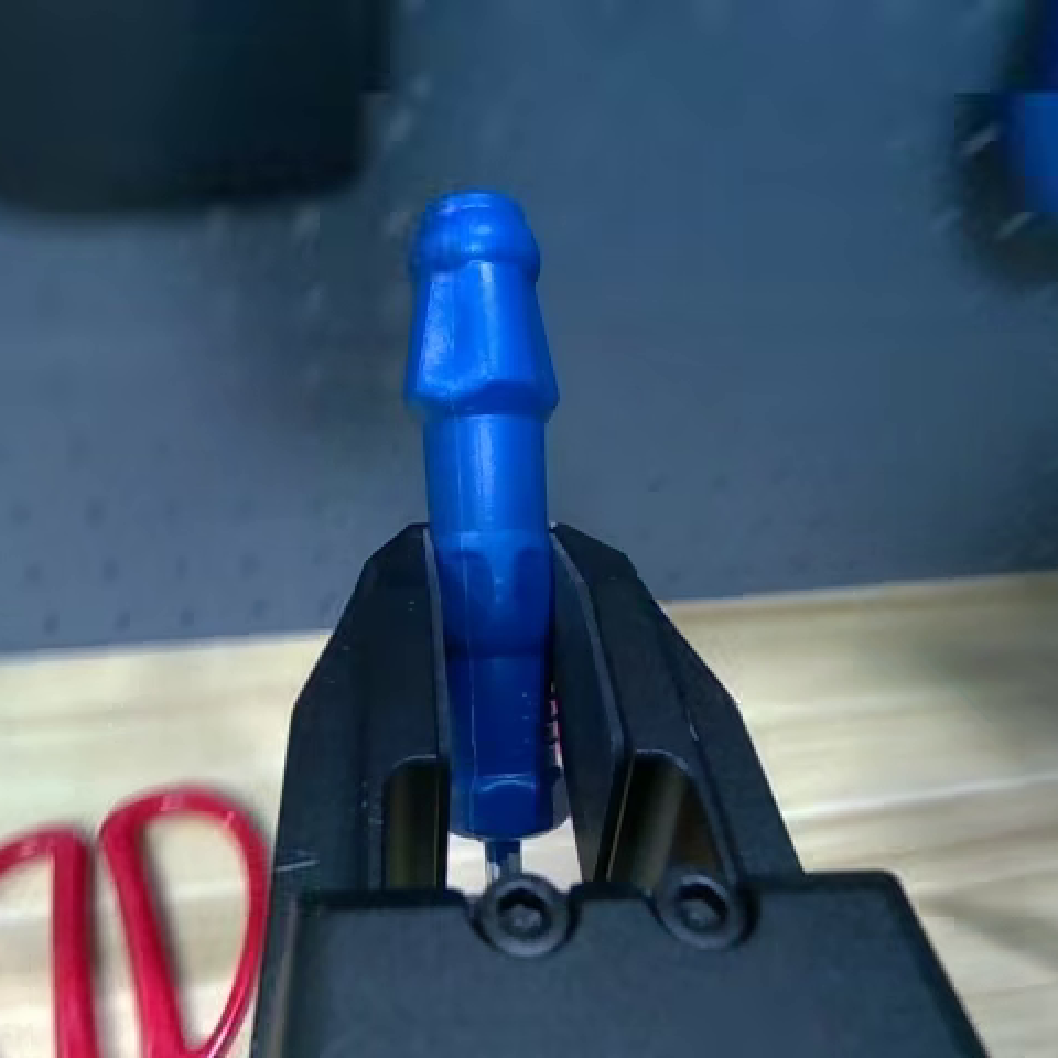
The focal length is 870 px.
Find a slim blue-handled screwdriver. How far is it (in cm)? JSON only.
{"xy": [483, 391], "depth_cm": 11.6}
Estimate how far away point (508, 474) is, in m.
0.118
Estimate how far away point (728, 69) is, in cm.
22.0
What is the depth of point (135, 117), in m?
0.204
